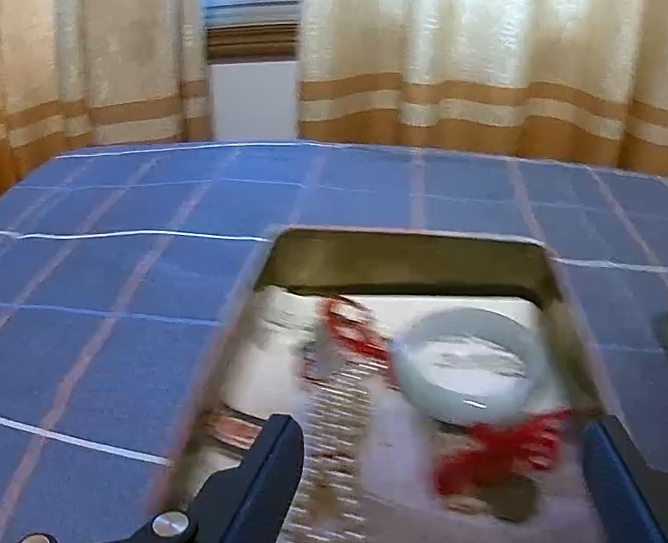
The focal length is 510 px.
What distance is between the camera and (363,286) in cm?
28.7

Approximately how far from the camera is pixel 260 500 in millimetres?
87

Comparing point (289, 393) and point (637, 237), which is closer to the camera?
point (289, 393)

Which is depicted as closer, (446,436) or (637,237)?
(446,436)

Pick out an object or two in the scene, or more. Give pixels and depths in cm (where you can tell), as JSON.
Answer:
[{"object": "open box", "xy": [411, 251], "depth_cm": 27.2}, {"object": "pale bangle", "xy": [469, 371]}]

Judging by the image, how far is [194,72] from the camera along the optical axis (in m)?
0.81

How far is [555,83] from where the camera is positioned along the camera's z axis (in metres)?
0.77

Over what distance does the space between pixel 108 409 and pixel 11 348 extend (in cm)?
9.5

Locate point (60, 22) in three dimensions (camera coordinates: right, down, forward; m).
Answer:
(-0.491, -0.416, 0.701)

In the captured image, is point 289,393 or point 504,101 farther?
point 504,101

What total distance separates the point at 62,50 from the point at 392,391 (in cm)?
83.5

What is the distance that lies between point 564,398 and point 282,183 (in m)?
0.29

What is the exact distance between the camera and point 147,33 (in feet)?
2.26

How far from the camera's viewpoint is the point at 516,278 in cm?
26.3

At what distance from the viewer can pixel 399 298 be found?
28.0 centimetres

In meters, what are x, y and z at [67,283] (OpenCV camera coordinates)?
(-0.183, 0.006, 0.310)

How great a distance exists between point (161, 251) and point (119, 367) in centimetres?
11.2

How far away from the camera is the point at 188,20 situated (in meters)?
0.75
